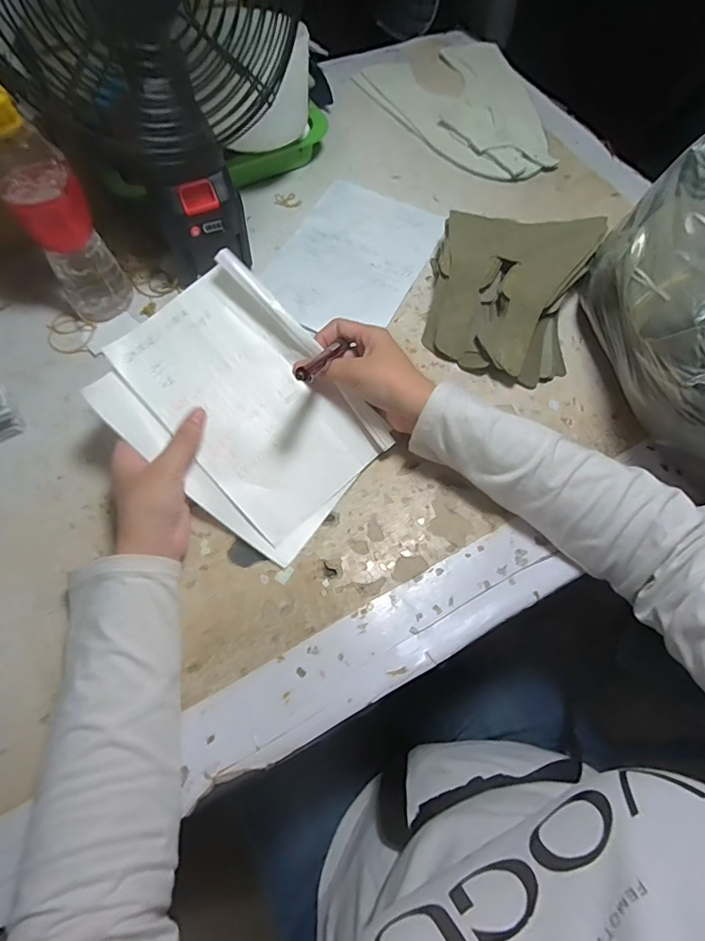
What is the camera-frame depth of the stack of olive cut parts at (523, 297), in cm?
47.0
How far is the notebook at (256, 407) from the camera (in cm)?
38.4
